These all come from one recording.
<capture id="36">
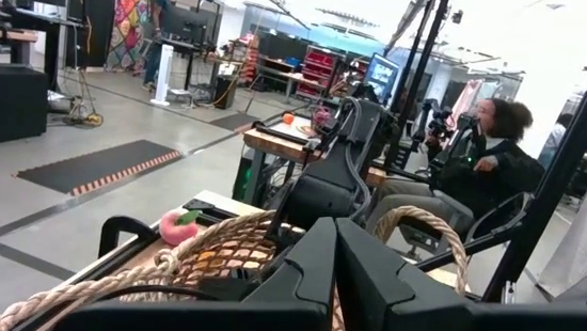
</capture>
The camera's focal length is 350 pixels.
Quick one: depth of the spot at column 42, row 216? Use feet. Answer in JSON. {"value_ft": 7.2}
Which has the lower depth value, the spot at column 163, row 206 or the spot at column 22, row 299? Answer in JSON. {"value": "spot at column 22, row 299"}
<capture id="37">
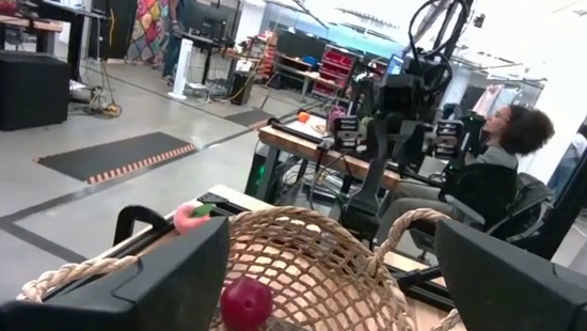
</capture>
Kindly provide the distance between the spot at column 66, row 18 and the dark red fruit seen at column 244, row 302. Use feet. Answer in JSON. {"value_ft": 14.0}
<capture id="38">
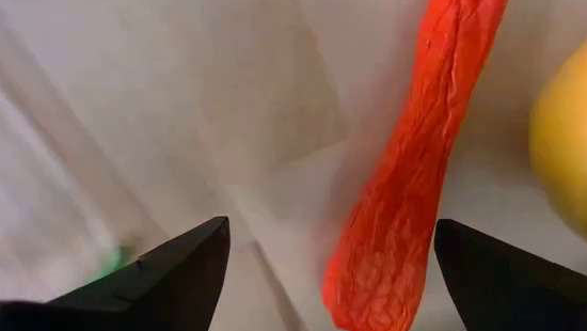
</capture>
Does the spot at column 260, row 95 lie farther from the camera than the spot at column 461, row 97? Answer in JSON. {"value": true}
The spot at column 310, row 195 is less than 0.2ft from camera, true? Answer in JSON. {"value": false}
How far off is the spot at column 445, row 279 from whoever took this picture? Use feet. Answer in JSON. {"value_ft": 0.3}
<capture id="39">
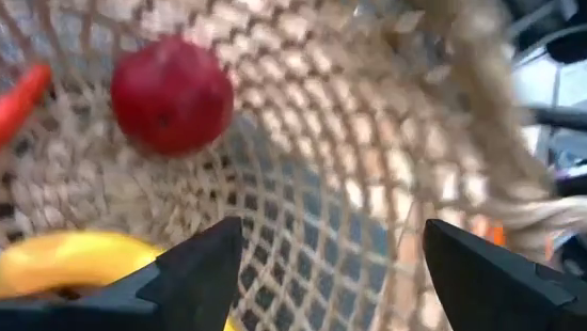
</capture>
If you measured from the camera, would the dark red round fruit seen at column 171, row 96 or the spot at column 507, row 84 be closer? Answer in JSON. {"value": "spot at column 507, row 84"}
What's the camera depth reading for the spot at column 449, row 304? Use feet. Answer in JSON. {"value_ft": 0.3}
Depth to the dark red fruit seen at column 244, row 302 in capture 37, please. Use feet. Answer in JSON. {"value_ft": 1.6}
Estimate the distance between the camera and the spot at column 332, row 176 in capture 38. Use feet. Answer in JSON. {"value_ft": 0.4}
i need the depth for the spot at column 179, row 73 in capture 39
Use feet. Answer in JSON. {"value_ft": 0.7}
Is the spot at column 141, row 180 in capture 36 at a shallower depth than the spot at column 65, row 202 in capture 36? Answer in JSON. {"value": false}
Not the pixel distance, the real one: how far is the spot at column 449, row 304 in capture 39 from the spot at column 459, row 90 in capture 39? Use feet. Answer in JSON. {"value_ft": 0.3}
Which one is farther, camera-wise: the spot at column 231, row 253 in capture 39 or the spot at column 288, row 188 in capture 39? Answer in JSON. {"value": "spot at column 288, row 188 in capture 39"}
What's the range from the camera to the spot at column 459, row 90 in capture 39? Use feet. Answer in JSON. {"value_ft": 0.5}
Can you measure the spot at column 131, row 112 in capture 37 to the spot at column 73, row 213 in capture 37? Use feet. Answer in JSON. {"value_ft": 8.0}
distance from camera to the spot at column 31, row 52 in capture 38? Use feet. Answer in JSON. {"value_ft": 0.4}
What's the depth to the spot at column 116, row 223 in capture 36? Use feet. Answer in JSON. {"value_ft": 2.3}
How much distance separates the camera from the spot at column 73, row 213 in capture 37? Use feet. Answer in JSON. {"value_ft": 7.1}
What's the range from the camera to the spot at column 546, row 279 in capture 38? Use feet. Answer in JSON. {"value_ft": 0.2}
